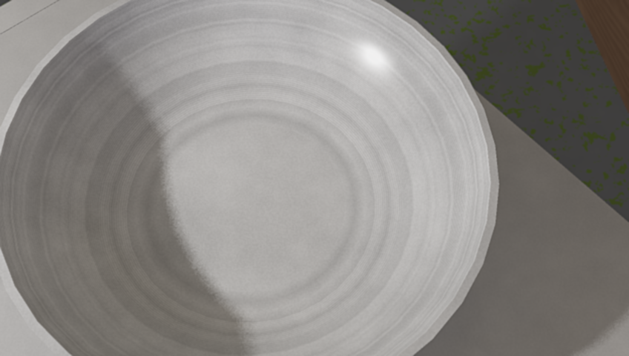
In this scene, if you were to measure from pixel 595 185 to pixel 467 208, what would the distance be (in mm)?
684

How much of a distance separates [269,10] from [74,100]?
0.294 ft

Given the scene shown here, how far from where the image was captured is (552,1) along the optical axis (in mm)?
1028

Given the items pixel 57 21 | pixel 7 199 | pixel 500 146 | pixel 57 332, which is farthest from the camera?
pixel 57 21

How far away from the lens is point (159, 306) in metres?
0.28

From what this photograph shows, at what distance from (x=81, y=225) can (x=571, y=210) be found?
0.20m

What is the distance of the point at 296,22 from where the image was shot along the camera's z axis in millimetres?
319

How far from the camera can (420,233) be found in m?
0.28

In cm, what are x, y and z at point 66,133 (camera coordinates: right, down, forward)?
(-9.9, -1.8, 29.5)

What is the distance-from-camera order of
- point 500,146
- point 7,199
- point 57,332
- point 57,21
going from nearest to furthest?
point 57,332
point 7,199
point 500,146
point 57,21

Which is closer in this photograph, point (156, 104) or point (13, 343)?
point (13, 343)

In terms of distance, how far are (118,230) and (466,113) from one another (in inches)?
5.64

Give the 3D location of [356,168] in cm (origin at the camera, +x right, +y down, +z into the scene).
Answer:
(1.7, -0.4, 31.0)

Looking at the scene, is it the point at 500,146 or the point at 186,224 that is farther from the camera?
the point at 500,146

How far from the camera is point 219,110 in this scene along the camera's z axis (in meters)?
0.32

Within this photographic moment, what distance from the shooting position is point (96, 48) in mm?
302

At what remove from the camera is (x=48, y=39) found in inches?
13.58

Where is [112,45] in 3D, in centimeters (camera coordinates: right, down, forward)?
(-8.3, -5.4, 30.6)

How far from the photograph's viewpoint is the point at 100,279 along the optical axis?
10.88 inches

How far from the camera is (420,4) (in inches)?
40.30

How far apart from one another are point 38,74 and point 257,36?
92mm

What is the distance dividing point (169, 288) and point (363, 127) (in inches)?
4.08

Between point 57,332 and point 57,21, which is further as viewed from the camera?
point 57,21
